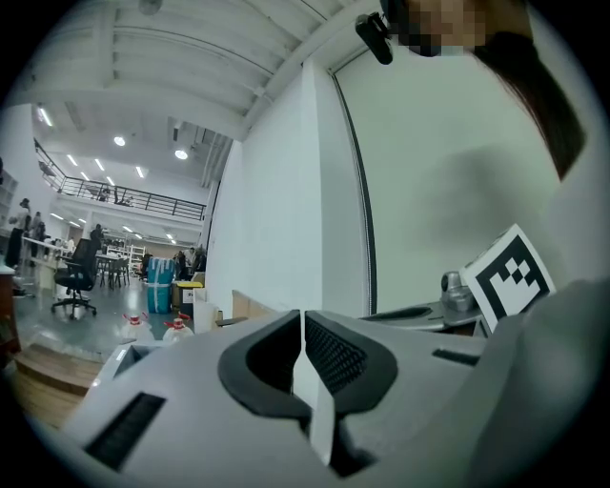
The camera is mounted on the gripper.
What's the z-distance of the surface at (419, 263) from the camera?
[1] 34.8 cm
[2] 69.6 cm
1

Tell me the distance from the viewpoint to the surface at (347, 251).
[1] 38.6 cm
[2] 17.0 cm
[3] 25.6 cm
1

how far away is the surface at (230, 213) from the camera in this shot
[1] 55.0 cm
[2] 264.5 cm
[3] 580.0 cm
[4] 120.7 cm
4

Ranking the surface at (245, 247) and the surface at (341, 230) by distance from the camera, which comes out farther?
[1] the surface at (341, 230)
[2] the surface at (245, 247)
2

